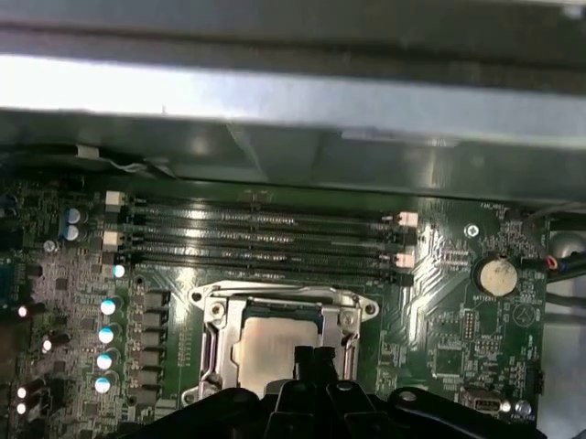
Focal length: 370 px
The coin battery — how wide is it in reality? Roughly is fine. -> about 2 centimetres
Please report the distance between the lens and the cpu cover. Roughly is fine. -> about 19 centimetres
